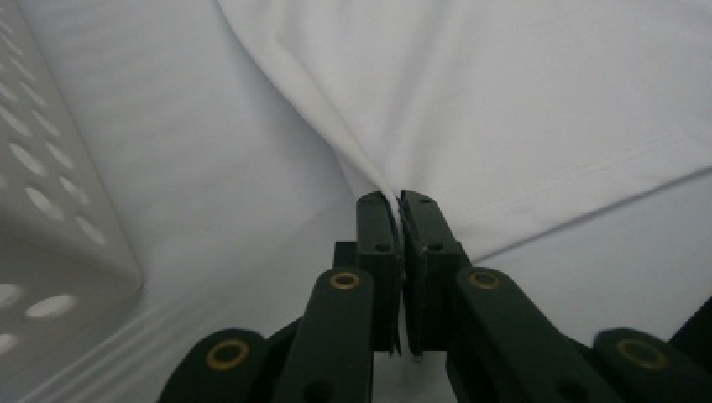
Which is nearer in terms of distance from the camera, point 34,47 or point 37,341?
point 37,341

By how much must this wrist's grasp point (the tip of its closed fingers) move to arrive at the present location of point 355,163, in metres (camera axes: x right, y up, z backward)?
(-0.010, 0.019, -0.001)

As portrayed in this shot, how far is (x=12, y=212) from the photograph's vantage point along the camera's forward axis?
0.07 meters

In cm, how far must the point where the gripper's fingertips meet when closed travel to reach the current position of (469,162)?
3.9

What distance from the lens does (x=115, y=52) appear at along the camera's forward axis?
0.16 m

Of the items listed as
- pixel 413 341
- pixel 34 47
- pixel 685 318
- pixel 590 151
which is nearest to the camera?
pixel 413 341

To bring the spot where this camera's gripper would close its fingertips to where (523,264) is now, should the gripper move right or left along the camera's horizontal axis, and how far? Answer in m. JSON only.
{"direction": "right", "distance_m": 0.041}

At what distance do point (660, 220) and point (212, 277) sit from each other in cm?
14.3

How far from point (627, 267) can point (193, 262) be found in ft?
0.44

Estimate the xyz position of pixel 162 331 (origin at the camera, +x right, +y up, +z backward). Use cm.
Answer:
(-5.9, -3.9, -10.9)

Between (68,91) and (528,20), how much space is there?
0.20 m

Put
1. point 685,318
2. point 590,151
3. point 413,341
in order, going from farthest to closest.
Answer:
point 590,151 → point 685,318 → point 413,341

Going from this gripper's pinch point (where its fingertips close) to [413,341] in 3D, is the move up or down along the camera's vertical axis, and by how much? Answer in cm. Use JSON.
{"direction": "down", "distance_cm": 2.3}

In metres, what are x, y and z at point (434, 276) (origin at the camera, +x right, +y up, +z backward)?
(0.016, -0.015, -0.074)

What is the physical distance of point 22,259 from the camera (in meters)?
0.07

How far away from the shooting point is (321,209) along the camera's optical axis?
0.12 m

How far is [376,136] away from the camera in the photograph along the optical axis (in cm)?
13.2

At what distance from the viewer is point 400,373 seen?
0.326 feet

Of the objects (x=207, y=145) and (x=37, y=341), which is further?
(x=207, y=145)

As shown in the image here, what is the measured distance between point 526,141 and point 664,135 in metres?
0.05

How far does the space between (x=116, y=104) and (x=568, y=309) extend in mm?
180

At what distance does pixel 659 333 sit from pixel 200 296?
0.13 m

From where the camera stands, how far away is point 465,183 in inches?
4.87

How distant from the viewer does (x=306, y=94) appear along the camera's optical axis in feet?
0.46

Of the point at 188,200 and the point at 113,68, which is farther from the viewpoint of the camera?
the point at 113,68

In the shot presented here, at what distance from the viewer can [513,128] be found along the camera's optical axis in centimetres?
13.2

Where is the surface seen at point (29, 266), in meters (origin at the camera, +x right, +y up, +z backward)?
(-0.069, -0.014, -0.076)
